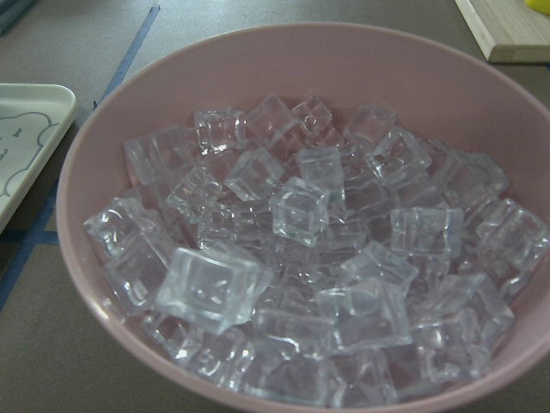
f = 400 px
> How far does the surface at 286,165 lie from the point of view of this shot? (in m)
around 0.230 metres
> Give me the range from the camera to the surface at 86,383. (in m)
around 0.196 metres
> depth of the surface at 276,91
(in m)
around 0.241 metres
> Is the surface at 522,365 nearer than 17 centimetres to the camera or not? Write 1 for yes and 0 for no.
1
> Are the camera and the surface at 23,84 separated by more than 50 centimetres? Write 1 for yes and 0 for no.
0
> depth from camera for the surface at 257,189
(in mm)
around 207 millimetres
